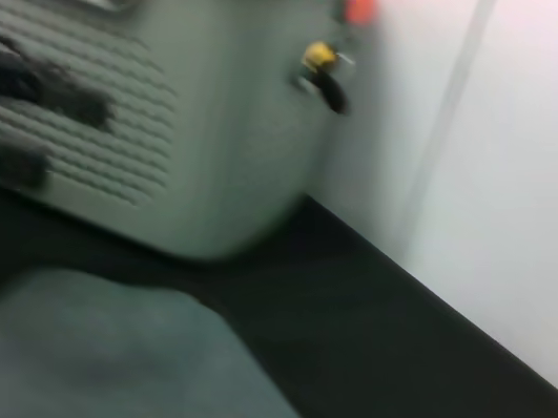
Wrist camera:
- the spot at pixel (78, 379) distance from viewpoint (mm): 348
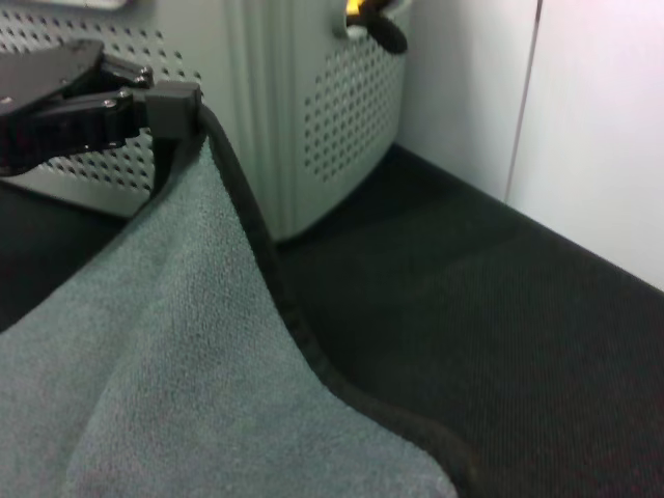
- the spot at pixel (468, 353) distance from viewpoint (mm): 352
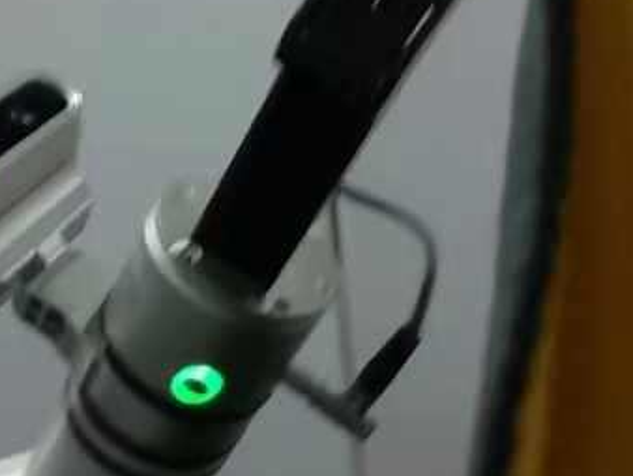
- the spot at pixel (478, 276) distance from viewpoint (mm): 709
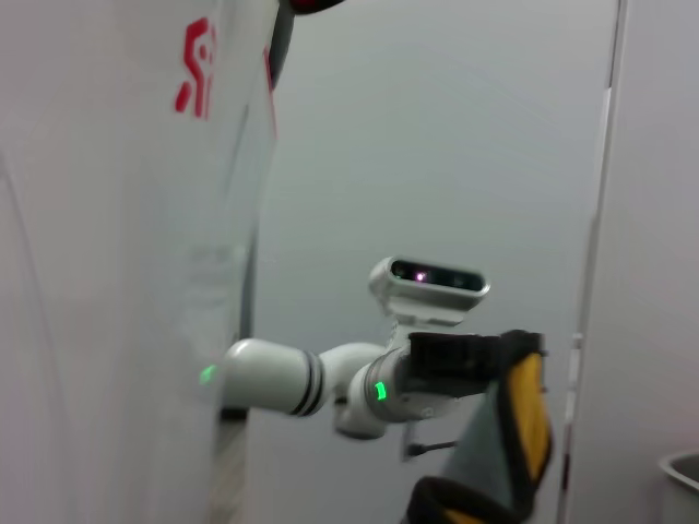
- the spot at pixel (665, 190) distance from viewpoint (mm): 718
